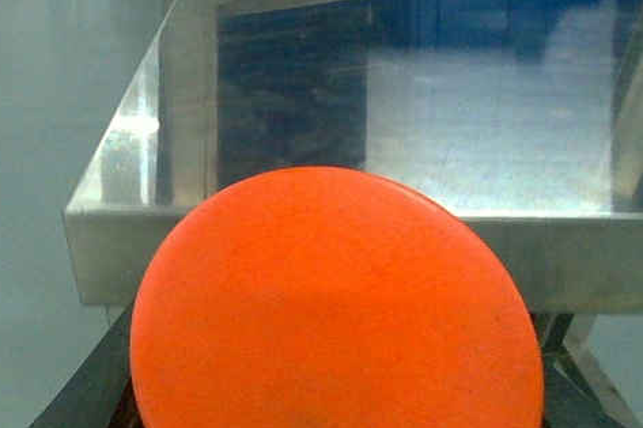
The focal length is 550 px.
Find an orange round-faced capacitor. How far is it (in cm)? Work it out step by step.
Pixel: (337, 324)
Edge pixels: (131, 327), (533, 327)
Size in the image = 533 − 131 = 402 px
Physical size ≈ 4.8 cm
Distance = focal length × physical size ÷ size in the image = 550 × 4.8 ÷ 402 = 6.6 cm
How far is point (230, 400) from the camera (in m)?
0.061
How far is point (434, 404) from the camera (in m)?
0.060
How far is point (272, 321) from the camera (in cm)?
6.3
